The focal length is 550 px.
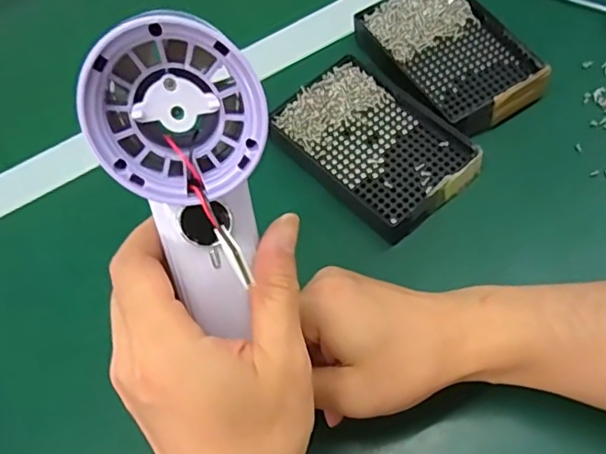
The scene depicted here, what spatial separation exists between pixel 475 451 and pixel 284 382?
138 millimetres

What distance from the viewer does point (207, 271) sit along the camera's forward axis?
24.6 cm

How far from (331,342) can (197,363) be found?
0.077 metres

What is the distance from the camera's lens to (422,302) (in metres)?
0.281

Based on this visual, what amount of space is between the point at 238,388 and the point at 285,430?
0.028 m

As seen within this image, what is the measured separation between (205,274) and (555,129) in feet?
0.986

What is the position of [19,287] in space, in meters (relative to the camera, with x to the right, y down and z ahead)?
(-0.225, 0.053, 0.468)

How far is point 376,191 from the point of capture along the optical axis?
0.393 metres

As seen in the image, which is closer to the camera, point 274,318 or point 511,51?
point 274,318

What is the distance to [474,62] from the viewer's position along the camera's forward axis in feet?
1.450

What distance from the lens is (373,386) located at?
10.38 inches

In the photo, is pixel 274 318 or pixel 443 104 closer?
pixel 274 318

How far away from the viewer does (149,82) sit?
0.701 ft

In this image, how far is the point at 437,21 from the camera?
46.1 cm

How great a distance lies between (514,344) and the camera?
26.4 centimetres

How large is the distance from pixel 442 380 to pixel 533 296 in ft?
0.219

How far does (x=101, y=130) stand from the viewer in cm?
20.8

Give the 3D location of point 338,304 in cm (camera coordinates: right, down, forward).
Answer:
(1.9, 4.0, 27.0)

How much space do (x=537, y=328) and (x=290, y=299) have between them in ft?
0.414

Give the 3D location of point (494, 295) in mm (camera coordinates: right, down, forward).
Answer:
(105, 38, 285)
